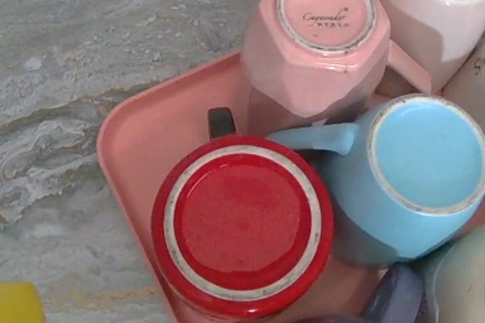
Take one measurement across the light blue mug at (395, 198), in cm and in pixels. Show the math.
Physical span ≈ 7.6 cm
Endpoints: (370, 109), (412, 259)
Span in pixels = √((412 − 370)² + (259 − 109)²) = 156 px
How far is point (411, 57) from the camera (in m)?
0.285
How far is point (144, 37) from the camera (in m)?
0.349
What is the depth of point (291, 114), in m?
0.255
